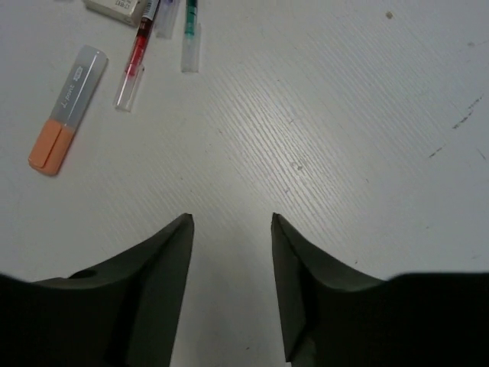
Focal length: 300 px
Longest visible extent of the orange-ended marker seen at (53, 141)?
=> 11.7 cm
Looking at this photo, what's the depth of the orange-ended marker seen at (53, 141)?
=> 25.2 cm
